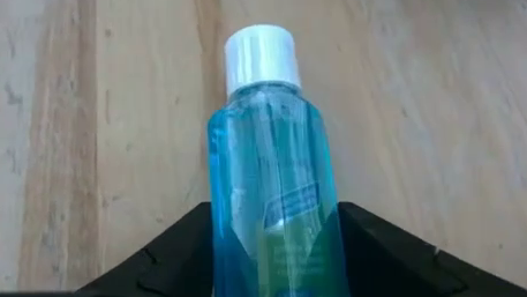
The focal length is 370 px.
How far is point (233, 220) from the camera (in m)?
0.088
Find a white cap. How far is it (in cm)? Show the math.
Pixel: (262, 58)
Edge pixels: (225, 62), (295, 54)
Apparent size = √((295 - 225)² + (62 - 54)²) = 70 px
True size ≈ 2.0 cm
Distance = focal length × true size / apparent size = 370 × 2.0 / 70 = 10.6 cm
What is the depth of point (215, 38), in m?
0.114
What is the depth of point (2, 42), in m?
0.111
